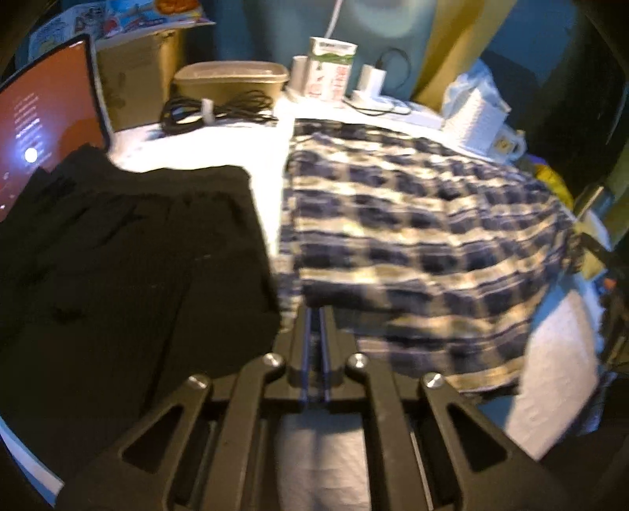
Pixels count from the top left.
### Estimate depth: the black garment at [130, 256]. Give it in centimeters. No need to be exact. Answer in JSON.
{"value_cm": 12}

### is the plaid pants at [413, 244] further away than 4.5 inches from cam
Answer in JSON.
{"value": true}

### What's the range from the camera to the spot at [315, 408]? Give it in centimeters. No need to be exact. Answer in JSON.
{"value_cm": 11}

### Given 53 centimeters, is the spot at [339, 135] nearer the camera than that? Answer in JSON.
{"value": true}

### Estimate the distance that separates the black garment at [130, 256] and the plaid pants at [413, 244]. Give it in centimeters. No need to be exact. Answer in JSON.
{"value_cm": 20}

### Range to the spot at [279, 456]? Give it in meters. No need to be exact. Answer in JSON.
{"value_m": 0.09}

